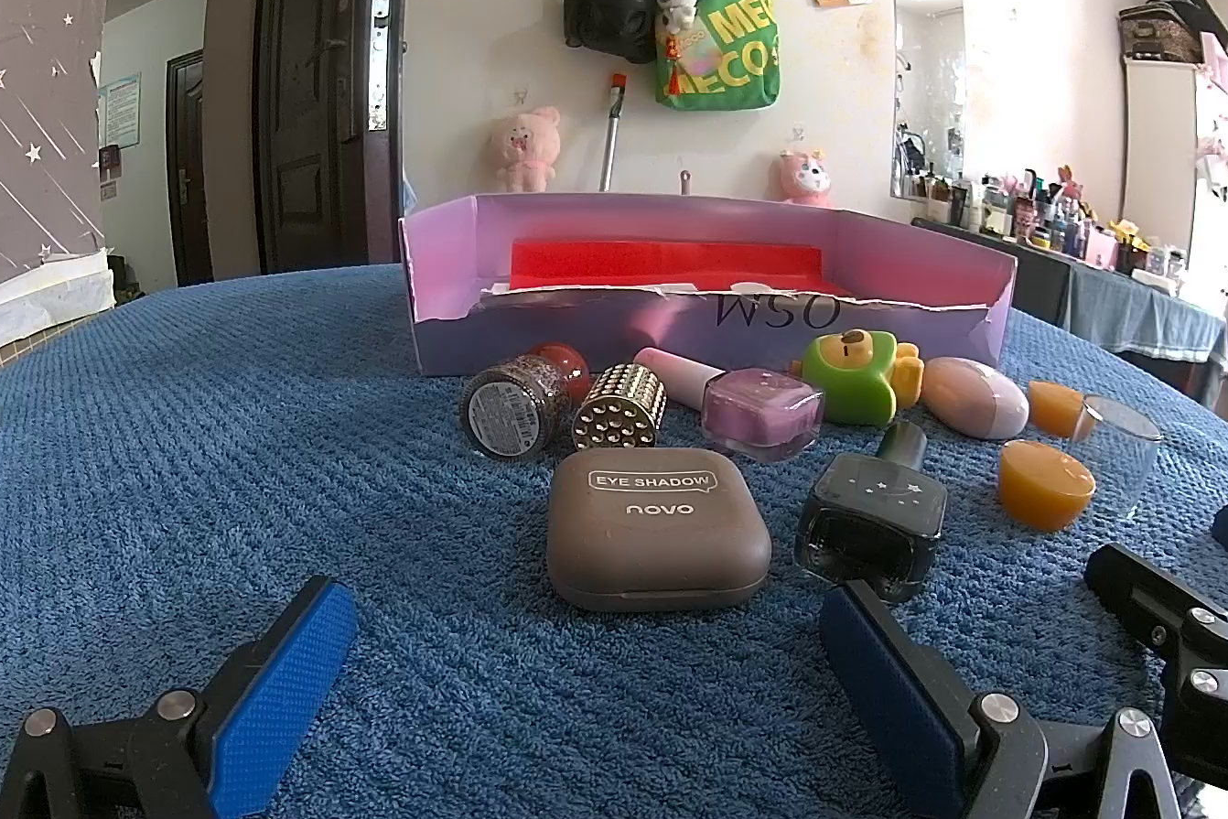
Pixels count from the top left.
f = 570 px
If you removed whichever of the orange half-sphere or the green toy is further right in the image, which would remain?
the green toy
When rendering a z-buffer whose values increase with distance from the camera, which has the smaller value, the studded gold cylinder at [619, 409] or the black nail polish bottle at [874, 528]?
the black nail polish bottle
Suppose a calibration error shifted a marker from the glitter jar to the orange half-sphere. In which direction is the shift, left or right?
right
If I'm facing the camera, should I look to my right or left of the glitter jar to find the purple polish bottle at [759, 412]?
left
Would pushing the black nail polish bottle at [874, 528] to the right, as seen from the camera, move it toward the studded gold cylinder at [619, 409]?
no
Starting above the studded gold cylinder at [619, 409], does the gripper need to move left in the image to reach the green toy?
no
